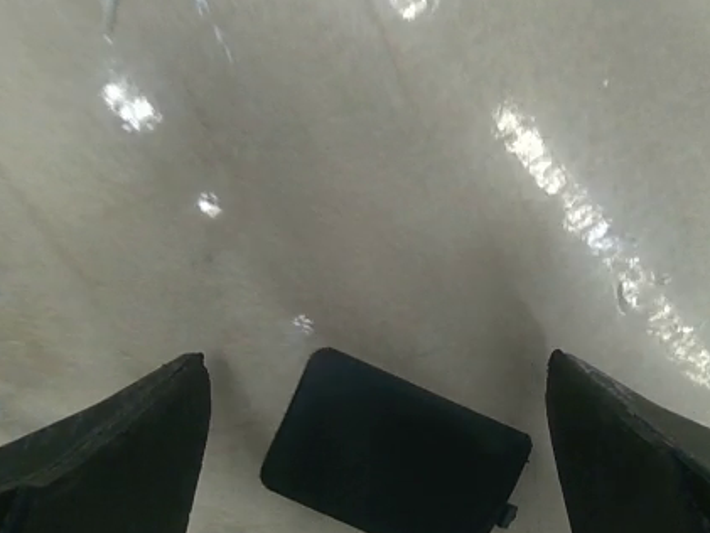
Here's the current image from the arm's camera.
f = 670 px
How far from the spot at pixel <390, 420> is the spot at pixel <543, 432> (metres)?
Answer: approx. 0.037 metres
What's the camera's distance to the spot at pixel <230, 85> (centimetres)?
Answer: approx. 14.8 centimetres
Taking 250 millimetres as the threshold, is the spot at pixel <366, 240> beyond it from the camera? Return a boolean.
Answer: false
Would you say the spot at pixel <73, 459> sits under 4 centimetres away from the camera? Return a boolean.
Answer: false
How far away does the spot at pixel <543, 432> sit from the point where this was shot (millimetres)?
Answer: approx. 156 millimetres
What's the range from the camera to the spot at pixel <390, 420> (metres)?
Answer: approx. 0.157 metres
